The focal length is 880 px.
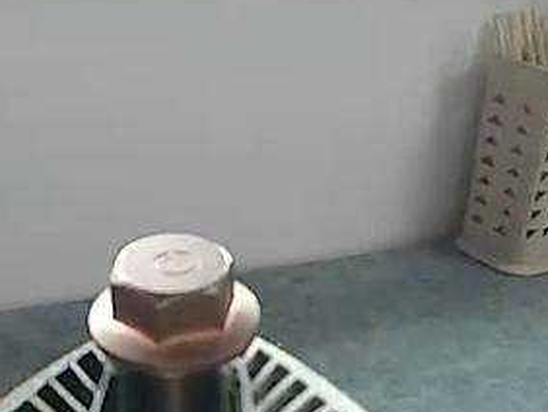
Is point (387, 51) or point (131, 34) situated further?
point (387, 51)

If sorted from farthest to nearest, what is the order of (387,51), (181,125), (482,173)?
(482,173) → (387,51) → (181,125)

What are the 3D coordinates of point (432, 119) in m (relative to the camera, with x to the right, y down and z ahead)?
(0.118, -0.065, 0.678)

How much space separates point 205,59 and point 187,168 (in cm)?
7.2

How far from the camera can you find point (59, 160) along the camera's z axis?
0.517 metres

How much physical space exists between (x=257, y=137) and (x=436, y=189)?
0.603ft

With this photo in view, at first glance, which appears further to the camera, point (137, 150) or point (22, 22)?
point (137, 150)

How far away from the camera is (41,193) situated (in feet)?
1.702

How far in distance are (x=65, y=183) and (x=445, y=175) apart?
32.1 cm

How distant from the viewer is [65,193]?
0.528m

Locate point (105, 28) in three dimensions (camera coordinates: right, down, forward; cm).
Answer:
(-9.7, -10.3, 50.2)

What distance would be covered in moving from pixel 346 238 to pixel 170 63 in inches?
8.50

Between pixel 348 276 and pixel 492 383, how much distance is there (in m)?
0.145

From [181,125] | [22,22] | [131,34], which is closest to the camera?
[22,22]

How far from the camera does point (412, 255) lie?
70.1 centimetres

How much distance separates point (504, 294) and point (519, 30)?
0.635 feet

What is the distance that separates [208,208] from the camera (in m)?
0.593

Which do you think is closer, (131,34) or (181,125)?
(131,34)

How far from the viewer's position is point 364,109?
2.087 feet

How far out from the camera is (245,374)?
114 millimetres

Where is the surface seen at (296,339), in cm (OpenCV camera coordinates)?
(1.4, 8.3, 55.0)

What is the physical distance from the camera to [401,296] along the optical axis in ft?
2.070

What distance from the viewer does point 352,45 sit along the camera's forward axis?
608mm
